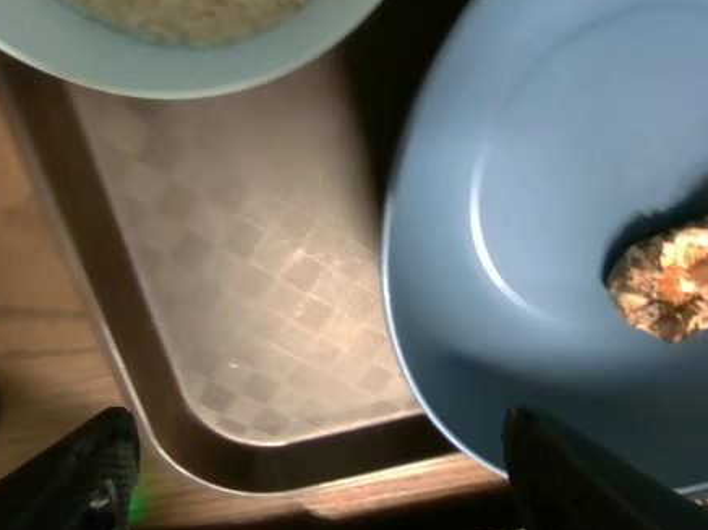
<question>If you counted objects on each side of the photo's vertical midline, which side's count, left or right, would leave out the blue plate seen at [634, 76]?</question>
<answer>left</answer>
<question>Splitting the image down the middle and listing items per half, on which half's list, right or left, does the brown food scrap seen at [699, 271] not appear?</question>
<answer>left</answer>
